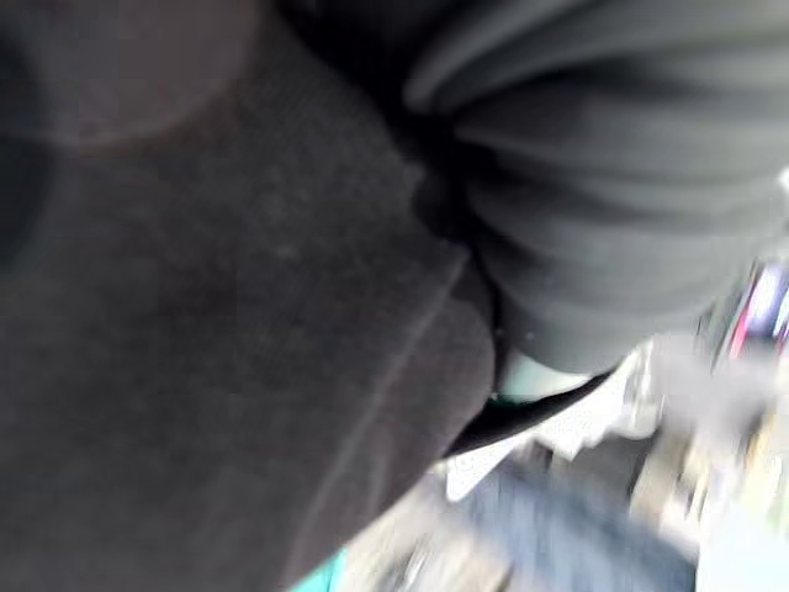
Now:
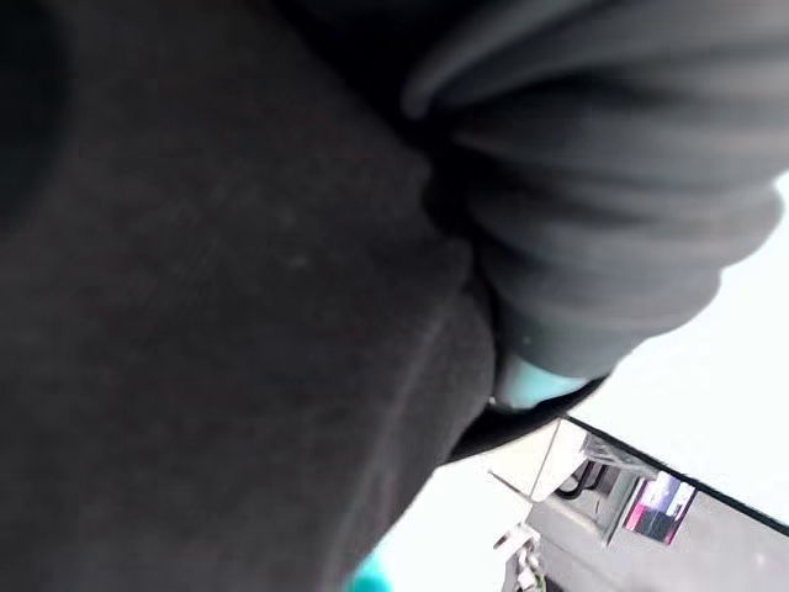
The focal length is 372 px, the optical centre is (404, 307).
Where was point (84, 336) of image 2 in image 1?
on the gripper
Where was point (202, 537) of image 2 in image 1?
on the gripper
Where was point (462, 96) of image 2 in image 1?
on the gripper
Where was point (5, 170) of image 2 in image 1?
on the gripper
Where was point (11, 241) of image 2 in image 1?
on the gripper
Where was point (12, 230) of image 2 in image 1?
on the gripper
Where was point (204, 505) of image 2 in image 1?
on the gripper
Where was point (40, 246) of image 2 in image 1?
on the gripper
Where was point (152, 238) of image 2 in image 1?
on the gripper
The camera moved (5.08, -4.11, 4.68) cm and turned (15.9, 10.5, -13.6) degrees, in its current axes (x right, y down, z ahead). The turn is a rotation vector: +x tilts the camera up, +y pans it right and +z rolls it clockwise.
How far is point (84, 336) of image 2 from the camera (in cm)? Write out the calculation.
In image 1: it moves with the camera, so can't triangulate
Depth ≈ 6.3 cm
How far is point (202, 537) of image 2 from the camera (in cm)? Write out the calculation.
In image 1: it moves with the camera, so can't triangulate
Depth ≈ 6.3 cm
